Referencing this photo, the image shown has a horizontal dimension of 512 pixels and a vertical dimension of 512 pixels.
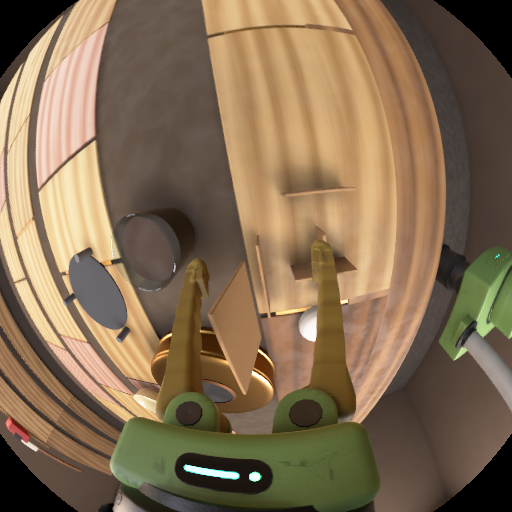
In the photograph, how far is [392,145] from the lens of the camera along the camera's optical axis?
18.3 cm

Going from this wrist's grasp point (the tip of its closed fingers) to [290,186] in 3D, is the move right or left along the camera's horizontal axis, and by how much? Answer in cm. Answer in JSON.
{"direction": "right", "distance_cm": 4.0}

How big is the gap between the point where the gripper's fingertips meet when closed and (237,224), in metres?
0.086

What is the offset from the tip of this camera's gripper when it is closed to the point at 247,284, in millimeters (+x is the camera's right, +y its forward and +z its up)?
(-10, -7, -21)

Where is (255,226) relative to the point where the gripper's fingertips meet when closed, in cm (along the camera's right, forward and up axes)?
(-0.3, 6.1, 4.2)

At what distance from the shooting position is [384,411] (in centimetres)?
157.9

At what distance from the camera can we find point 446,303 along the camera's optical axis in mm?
1181

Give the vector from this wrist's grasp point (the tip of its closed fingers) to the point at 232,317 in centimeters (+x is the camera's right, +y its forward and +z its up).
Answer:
(-1.9, -4.7, -3.8)

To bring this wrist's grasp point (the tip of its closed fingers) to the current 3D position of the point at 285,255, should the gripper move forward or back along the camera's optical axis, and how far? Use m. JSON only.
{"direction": "forward", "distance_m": 0.074}

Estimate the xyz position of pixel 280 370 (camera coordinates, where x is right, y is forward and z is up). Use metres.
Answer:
(0.051, 0.341, -0.240)

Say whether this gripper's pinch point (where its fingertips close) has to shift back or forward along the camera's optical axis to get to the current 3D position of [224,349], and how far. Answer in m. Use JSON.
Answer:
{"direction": "back", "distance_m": 0.065}

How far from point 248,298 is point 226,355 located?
2.45 inches

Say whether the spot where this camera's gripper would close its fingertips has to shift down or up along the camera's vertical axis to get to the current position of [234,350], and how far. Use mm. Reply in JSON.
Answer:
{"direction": "down", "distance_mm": 63}

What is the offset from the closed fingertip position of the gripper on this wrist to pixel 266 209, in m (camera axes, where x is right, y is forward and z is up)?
(0.011, 0.053, 0.062)

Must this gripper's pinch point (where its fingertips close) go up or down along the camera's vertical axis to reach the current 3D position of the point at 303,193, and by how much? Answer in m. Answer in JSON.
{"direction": "up", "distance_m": 0.067}

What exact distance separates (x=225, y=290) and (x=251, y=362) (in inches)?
3.34

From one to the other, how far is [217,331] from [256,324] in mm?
87

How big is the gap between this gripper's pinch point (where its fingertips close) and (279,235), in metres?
0.077

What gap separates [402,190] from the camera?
20.5cm

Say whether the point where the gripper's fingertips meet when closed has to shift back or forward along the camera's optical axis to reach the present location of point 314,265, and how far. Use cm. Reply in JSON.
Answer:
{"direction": "back", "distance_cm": 4.2}
